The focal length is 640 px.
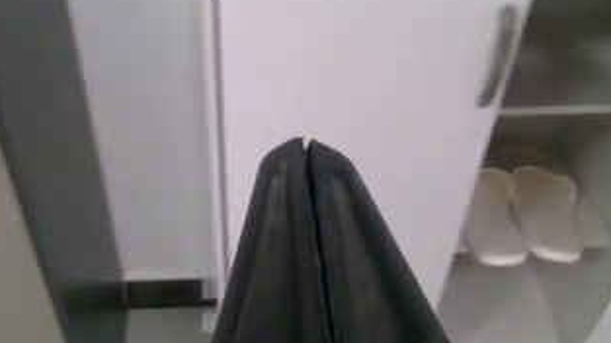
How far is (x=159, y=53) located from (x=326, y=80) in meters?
0.35

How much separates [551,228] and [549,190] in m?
0.07

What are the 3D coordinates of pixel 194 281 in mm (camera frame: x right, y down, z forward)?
(-199, 195, 1113)

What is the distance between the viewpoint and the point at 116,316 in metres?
1.02

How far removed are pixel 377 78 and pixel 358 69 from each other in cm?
2.0

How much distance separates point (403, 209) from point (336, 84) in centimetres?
17.2

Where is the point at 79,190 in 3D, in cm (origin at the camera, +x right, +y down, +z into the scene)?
(-29.5, 2.4, 80.9)

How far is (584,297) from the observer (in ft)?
2.93

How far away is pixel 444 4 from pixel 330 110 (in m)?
0.13

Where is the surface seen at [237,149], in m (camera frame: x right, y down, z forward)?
(-0.064, -0.020, 0.586)

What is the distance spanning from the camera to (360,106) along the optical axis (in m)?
0.57

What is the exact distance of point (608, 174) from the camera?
845 millimetres

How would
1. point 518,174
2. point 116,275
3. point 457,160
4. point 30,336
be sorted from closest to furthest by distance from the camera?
point 457,160 → point 30,336 → point 518,174 → point 116,275

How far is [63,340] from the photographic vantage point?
748 mm

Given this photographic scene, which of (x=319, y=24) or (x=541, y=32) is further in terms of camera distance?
(x=541, y=32)

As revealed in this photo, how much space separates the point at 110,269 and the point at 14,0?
51.4 centimetres

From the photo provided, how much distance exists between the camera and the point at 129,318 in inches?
44.07

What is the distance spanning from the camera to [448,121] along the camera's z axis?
59.6cm

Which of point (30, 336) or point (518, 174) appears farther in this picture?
point (518, 174)

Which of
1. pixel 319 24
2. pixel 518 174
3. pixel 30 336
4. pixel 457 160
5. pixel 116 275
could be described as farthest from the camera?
pixel 116 275

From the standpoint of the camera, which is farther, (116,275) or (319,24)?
(116,275)

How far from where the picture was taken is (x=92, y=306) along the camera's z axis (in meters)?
0.87

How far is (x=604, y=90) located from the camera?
72.2cm
